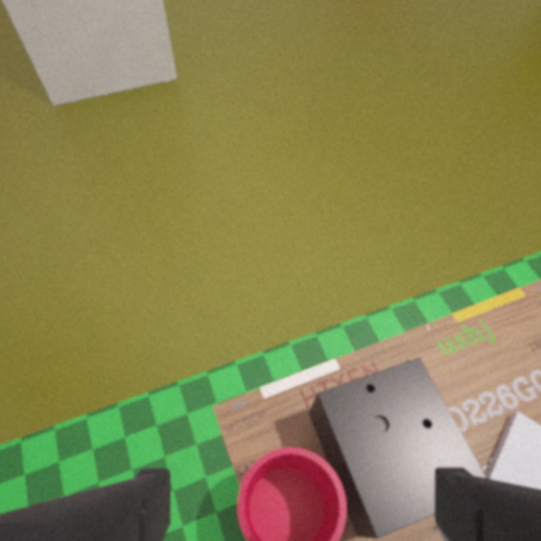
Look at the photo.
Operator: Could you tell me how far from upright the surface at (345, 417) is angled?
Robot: 90 deg
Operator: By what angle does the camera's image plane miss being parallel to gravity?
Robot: 58 deg
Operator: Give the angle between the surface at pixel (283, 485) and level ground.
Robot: 0 deg
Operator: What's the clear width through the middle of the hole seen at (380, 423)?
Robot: 0.4 in
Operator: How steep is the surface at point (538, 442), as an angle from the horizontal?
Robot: 0 deg
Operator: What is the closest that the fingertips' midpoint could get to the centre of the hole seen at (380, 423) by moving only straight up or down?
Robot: 3.1 in
